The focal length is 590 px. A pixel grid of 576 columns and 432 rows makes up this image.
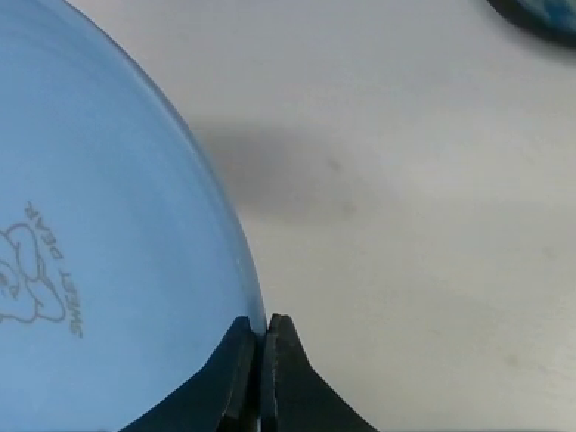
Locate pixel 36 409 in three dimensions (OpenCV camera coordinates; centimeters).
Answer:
(-8.7, 6.7, 19.6)

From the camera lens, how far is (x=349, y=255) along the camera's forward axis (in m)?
0.346

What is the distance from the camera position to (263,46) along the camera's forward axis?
1.174 feet

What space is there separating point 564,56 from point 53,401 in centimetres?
26.0

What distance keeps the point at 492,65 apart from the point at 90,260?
0.702 feet

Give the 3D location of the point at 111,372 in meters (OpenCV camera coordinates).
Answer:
(-0.057, 0.051, 0.185)

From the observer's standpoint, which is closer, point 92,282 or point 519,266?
point 92,282

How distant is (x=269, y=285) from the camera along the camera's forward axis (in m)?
0.380

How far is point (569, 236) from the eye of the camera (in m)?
0.281

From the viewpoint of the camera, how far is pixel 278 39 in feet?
1.153

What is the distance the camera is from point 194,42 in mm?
385

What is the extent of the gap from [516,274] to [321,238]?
4.48 inches

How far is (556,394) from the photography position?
0.292m

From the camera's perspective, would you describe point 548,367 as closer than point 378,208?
Yes

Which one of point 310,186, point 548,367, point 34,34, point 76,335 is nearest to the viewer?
point 34,34

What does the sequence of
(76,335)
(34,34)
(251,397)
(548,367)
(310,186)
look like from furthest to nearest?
1. (310,186)
2. (548,367)
3. (76,335)
4. (34,34)
5. (251,397)

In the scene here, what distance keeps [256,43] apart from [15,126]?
0.686 feet

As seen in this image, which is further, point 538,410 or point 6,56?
point 538,410

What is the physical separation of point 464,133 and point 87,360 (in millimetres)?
213

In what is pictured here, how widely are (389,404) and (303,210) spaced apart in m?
0.129

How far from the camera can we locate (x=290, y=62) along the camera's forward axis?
349 millimetres

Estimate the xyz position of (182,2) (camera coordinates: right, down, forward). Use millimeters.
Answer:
(-68, -138, 385)

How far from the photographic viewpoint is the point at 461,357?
0.317 m
